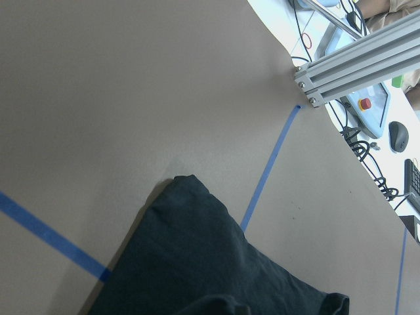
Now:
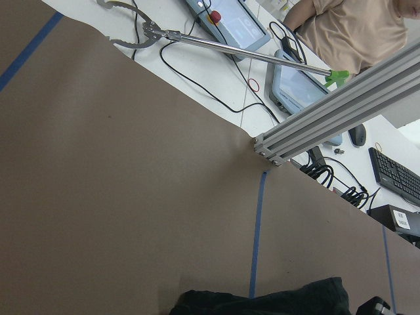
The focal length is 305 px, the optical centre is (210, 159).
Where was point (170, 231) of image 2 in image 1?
[176, 106]
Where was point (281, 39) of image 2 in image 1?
[348, 13]
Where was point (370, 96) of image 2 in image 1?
out of view
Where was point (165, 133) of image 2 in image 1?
[203, 9]
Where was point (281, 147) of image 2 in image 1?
[326, 80]
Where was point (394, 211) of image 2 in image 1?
[418, 225]
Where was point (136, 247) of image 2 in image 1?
[130, 99]
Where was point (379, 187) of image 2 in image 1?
[406, 198]
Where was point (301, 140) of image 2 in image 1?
[351, 74]
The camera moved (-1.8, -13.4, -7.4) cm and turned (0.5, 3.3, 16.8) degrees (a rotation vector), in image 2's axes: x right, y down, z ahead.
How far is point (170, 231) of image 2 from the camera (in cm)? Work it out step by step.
Match in image 1: (176, 106)
Lens distortion: small
Without the rotation = (176, 106) rotated by (-0.5, -3.3, -16.8) degrees = (145, 123)
Parallax in y = 123 - 231 = -108 px
Pixels from centre = 123 - 159 = -36 px
Depth = (focal length × move down - pixels from centre × move ahead) / parallax = (305 × (-13.4) - (-36) × (-7.4)) / (-108) = (-4087 - 266.4) / (-108) = -4353.4 / (-108) = 40.3 cm
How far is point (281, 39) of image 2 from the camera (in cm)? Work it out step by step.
Match in image 1: (348, 13)
Lens distortion: small
Without the rotation = (348, 13) rotated by (-0.5, -3.3, -16.8) degrees = (281, -11)
Parallax in y = -11 - 39 = -50 px
Pixels from centre = -11 - 159 = -170 px
Depth = (focal length × move down - pixels from centre × move ahead) / parallax = (305 × (-13.4) - (-170) × (-7.4)) / (-50) = (-4087 - 1258) / (-50) = -5345 / (-50) = 106.9 cm
